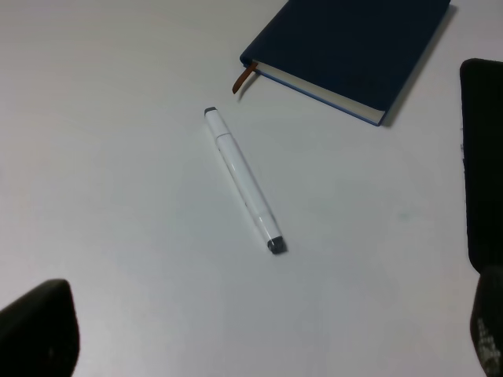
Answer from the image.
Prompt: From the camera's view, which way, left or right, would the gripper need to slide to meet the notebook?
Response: right

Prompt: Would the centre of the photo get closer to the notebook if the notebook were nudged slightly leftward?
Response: yes

